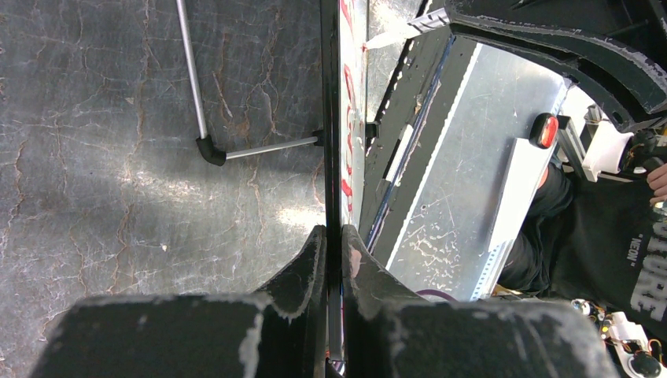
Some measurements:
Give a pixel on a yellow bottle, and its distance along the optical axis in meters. I'd need a view that shows the yellow bottle, and this one doesn't.
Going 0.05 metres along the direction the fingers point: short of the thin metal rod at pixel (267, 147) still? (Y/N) Y
